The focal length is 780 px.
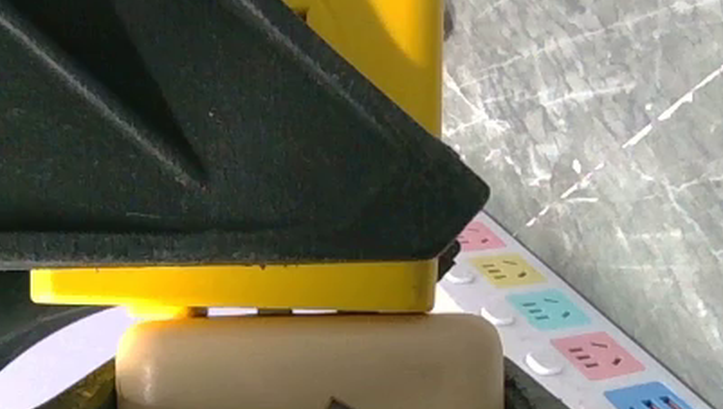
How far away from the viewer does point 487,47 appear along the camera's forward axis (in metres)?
0.48

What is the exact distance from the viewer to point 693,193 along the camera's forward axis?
34.0 cm

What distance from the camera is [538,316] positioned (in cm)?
39.4

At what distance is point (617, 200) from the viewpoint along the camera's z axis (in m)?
0.39

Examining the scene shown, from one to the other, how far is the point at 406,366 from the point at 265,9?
51mm

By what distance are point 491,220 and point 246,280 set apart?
0.39 m

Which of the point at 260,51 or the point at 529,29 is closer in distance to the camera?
the point at 260,51

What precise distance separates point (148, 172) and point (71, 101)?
0.01 m

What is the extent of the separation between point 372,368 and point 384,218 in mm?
21

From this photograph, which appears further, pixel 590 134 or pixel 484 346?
pixel 590 134

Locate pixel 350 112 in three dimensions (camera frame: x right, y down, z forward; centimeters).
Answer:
(-0.1, -1.2, 10.4)

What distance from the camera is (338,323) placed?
110 mm

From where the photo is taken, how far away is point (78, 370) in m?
0.72

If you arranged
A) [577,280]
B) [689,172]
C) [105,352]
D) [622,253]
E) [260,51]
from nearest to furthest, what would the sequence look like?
[260,51] < [689,172] < [622,253] < [577,280] < [105,352]

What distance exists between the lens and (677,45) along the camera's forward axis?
34.2 centimetres

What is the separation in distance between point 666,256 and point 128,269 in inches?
11.84

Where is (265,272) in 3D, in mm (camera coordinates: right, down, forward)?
(-14, 10, 114)

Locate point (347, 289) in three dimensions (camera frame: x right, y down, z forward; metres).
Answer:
(-0.002, 0.012, 0.112)

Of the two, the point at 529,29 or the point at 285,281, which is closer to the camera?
the point at 285,281

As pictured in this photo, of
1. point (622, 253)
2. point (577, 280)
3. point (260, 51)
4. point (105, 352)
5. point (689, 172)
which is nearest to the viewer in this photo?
point (260, 51)

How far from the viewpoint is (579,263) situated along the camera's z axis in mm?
421

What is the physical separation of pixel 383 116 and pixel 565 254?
1.143 feet

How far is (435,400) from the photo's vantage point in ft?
0.35
